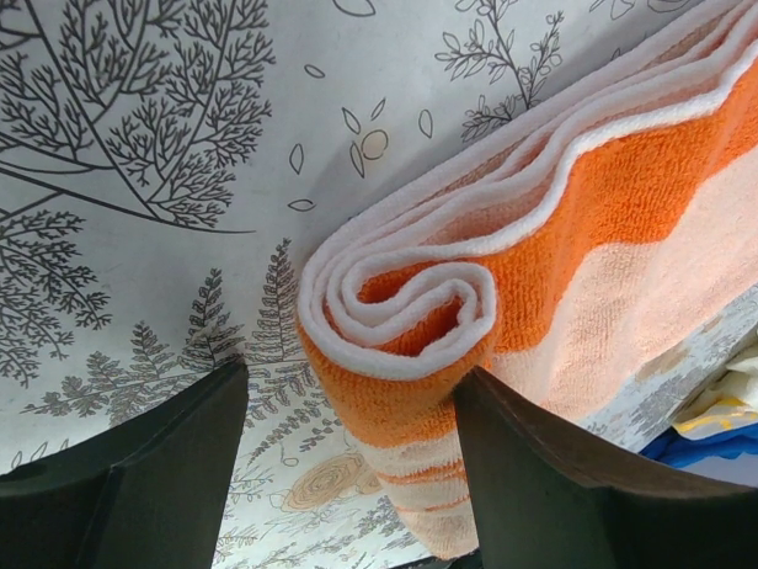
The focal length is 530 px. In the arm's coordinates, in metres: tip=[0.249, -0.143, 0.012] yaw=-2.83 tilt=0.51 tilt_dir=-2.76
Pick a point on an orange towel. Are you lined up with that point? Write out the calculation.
Orange towel: pixel (548, 259)
Where the gripper would land: (347, 370)
Error right in the image ≈ 0.053 m
Error up in the image ≈ 0.029 m
Image right, in the arm's axes = (cos(yaw), sin(yaw)) = (cos(-2.83), sin(-2.83)) = (-0.952, -0.307)
Image up, in the arm's axes = (-sin(yaw), cos(yaw)) = (0.307, -0.952)
Move = error right · image right + error up · image up = 0.053 · (-0.952, -0.307) + 0.029 · (0.307, -0.952) = (-0.042, -0.044) m
Target = tip + move = (0.249, -0.143) + (-0.042, -0.044) = (0.207, -0.187) m
Distance to move = √((-0.042)² + (-0.044)²) = 0.061 m
Lined up (within 0.02 m)? 0.061 ≥ 0.02, so no
